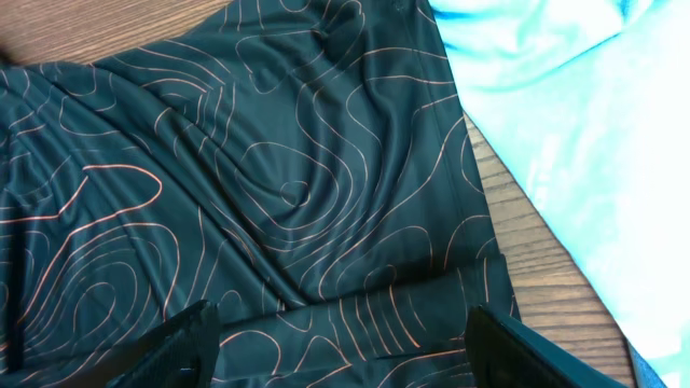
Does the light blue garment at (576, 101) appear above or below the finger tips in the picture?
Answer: above
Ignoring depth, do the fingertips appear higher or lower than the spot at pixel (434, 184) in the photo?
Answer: lower
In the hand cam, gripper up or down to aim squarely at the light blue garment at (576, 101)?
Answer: up
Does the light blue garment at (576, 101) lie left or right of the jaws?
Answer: right
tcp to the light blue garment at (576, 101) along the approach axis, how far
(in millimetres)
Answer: 138
